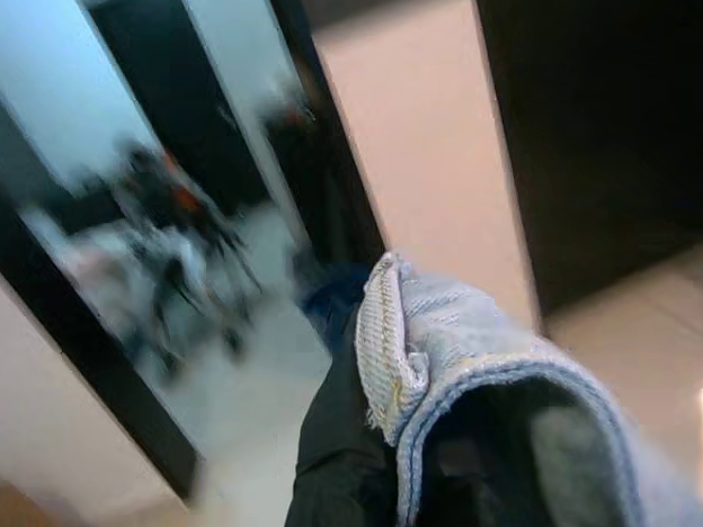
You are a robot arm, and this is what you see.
In three-dimensional space, how far apart are the spot at (483,24) and the spot at (364,184)?
Options: 62cm | 40cm | 99cm

40cm

Camera-to-spot at (483,24) range?
Options: 318cm | 138cm | 91cm | 209cm

91cm

i need the depth for the spot at (396,499)
Options: 23cm | 7cm | 43cm | 13cm

7cm

Let me know the depth of the spot at (403,449).
Options: 11cm | 7cm | 20cm | 34cm

7cm

